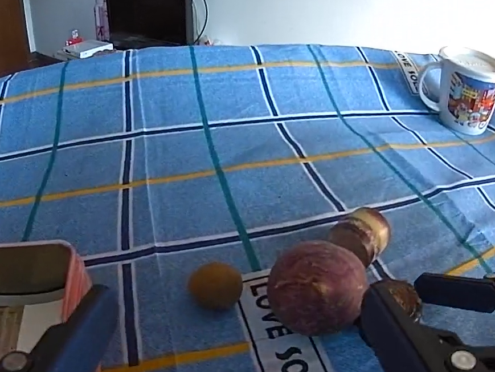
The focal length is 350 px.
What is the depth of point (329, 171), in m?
0.295
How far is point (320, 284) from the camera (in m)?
0.145
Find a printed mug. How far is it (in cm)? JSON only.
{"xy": [466, 96], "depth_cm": 34.8}
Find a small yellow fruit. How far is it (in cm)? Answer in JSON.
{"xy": [215, 286], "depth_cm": 17.6}
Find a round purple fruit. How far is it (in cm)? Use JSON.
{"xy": [316, 287], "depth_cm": 14.4}
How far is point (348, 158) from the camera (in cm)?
31.1
